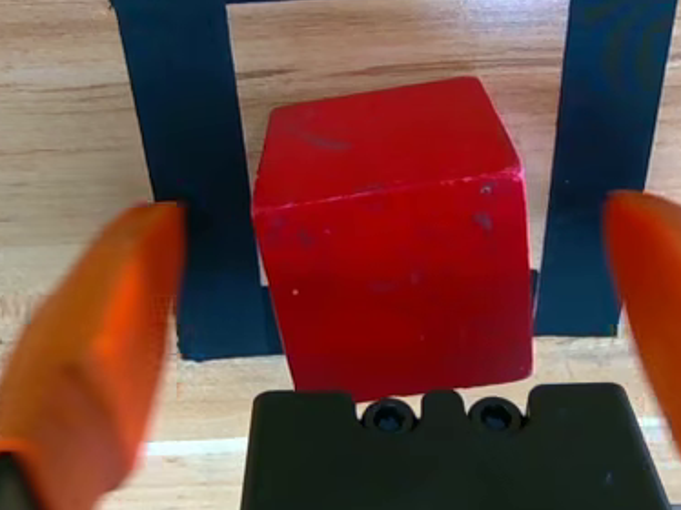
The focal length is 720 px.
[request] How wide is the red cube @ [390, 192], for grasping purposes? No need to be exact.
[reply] 4 cm
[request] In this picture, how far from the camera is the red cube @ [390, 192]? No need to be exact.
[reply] 10 cm
